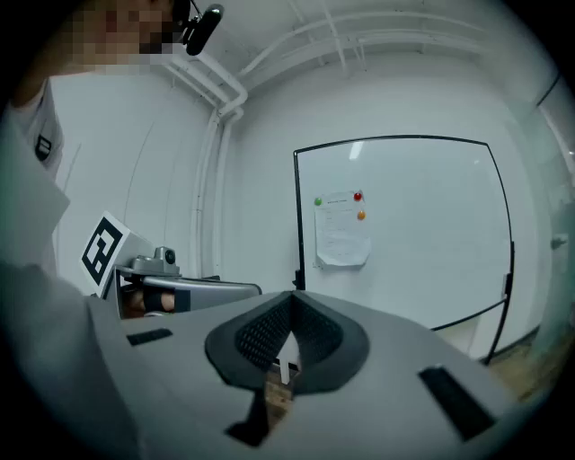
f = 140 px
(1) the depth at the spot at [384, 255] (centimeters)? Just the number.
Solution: 42.6
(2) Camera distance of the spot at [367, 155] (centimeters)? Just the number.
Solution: 47.8
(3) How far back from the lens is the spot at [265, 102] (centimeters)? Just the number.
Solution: 135.0
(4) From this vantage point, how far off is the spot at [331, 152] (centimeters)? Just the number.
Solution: 53.4
